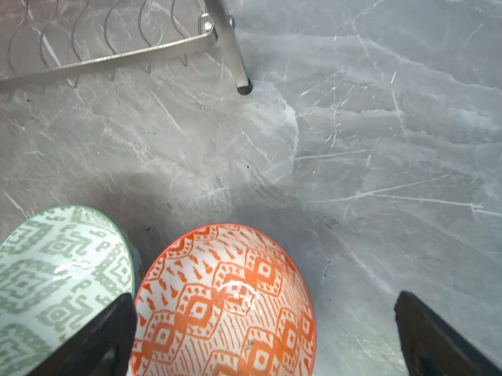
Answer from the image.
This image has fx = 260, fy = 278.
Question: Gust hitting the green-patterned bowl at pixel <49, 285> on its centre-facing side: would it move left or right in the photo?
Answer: Left

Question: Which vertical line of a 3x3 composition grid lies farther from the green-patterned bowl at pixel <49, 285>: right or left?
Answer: Right

